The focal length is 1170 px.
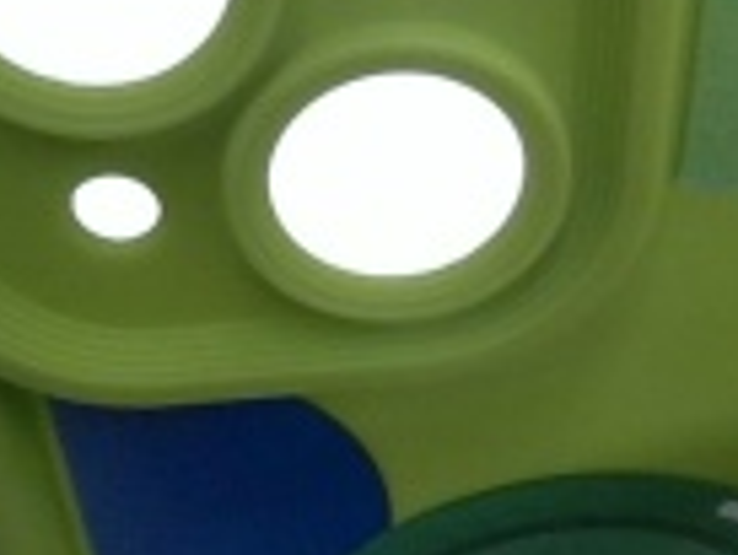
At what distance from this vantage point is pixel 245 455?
0.251 feet

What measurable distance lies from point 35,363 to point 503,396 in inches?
1.11

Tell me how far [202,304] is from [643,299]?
0.085 ft

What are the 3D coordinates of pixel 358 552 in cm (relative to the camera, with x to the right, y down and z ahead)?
(-0.1, 1.8, 8.2)

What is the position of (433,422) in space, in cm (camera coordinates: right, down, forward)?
(0.4, 0.9, 7.5)

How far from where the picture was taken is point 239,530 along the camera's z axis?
8.1cm

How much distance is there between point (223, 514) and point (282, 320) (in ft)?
0.06

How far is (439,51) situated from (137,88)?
0.050ft

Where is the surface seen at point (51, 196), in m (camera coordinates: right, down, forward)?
(-0.017, -0.004, 0.064)

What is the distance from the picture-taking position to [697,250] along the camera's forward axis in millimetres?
68

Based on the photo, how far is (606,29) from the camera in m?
0.06

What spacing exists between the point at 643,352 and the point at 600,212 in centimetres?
1.2

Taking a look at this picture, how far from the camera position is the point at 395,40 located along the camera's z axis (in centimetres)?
5.8

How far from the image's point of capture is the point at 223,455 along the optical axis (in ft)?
0.25

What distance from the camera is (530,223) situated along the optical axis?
2.53 inches

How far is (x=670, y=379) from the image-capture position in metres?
0.07

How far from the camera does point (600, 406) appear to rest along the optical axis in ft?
0.25
